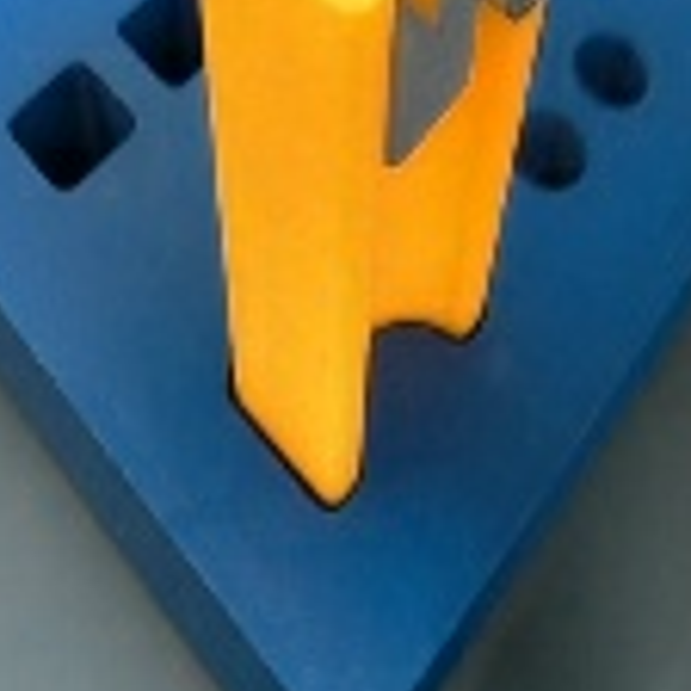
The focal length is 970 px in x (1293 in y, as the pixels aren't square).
Judge whether the point at (33, 305) lies more than 0.3 m away from the camera. Answer in JSON. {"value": false}
Find the distance between the point at (188, 564) and the camera. (in meters) Answer in JSON. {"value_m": 0.180}
whether the point at (434, 410) is farther from the viewer than the point at (626, 52)
Answer in JSON. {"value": false}
Tell me the distance from the camera to the point at (539, 360). (in meters) Answer in JSON. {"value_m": 0.200}
Estimate how far from the lens the point at (225, 441) is. (in meters) Answer in JSON. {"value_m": 0.188}
